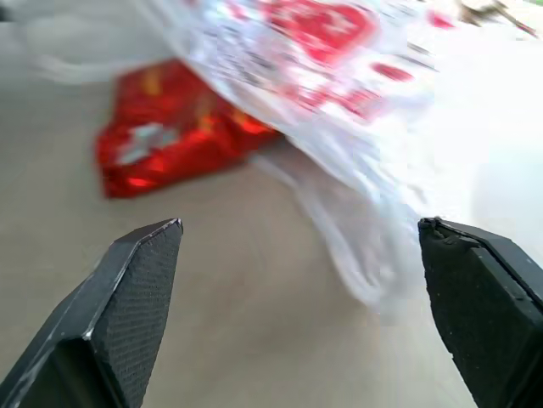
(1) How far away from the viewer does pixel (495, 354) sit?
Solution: 6.6 centimetres
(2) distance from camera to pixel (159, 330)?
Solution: 8.1 centimetres
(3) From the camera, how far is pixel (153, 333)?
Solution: 7.8 centimetres
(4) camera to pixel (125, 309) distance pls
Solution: 6.5 centimetres
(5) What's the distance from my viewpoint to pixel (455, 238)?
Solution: 8.1 centimetres
